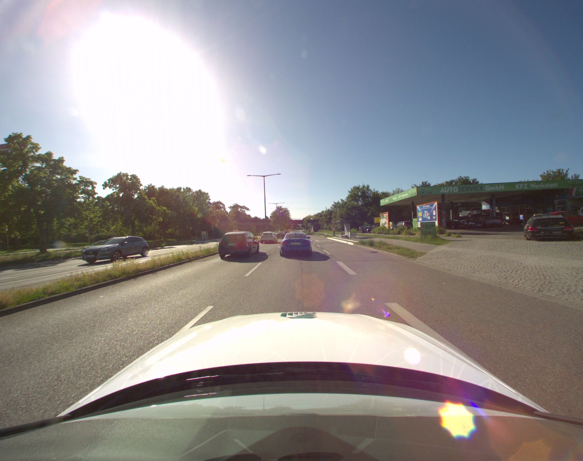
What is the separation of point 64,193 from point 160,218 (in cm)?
1434

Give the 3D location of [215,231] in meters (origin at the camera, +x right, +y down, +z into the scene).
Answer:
(-25.94, 0.60, 70.46)

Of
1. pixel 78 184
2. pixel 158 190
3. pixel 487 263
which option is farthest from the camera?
pixel 158 190

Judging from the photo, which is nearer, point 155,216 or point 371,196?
point 155,216

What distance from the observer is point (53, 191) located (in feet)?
70.2

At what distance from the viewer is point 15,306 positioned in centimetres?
447

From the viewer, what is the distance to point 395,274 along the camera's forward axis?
744cm

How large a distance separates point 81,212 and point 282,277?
29412 mm

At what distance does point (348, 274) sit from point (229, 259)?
23.0 ft

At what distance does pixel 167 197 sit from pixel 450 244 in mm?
55390

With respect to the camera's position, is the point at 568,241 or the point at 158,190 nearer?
the point at 568,241

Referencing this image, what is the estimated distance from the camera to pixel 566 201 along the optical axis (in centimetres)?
2754

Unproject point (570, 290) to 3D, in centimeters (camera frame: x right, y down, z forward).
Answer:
(614, 136, 487)

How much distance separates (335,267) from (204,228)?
59.3 metres

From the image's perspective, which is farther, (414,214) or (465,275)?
(414,214)

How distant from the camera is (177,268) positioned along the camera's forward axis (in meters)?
9.33

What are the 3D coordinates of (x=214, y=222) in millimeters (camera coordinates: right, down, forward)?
(-22188, -1853, 59281)

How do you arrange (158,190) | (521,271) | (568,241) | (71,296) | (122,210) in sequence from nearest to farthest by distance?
(71,296), (521,271), (568,241), (122,210), (158,190)

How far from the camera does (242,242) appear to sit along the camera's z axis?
11.9 m

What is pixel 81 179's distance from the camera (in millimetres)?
24165

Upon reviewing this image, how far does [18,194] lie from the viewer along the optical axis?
65.7 ft

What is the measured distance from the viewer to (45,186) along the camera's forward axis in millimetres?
21934

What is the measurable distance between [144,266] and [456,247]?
1648 cm
